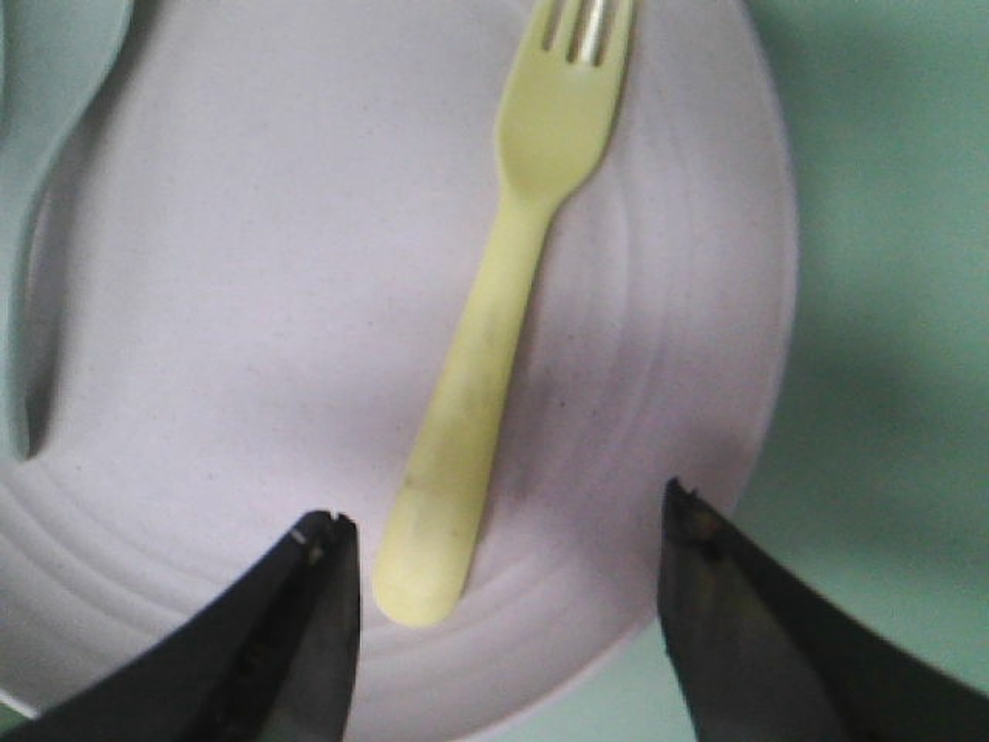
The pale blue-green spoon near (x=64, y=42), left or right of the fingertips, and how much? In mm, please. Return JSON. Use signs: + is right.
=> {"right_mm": -105}
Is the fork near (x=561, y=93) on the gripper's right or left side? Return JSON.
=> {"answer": "right"}
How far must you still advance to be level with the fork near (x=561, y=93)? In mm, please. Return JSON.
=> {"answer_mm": 84}
